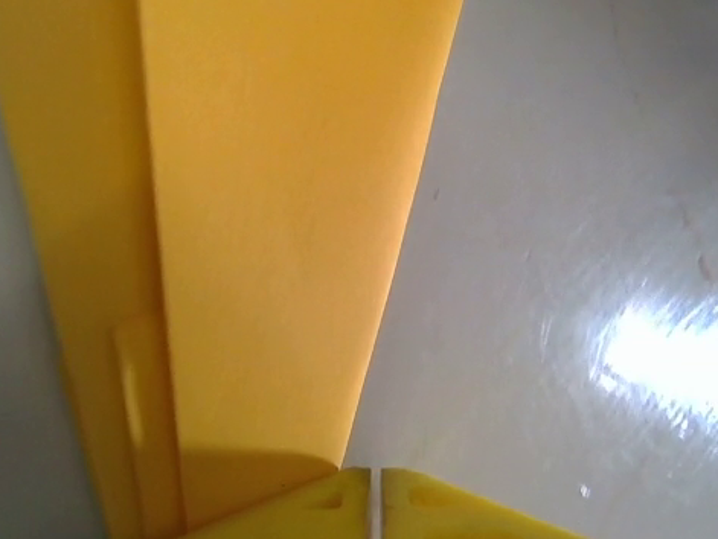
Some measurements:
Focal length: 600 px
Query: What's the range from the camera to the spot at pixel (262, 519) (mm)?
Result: 73 mm
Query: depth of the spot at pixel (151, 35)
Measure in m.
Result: 0.063 m
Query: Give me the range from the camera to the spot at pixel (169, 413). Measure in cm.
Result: 7.4 cm
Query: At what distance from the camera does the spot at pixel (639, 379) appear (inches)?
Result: 5.3 in
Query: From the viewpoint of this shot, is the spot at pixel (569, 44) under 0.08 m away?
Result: No
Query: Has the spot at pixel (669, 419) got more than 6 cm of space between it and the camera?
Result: Yes
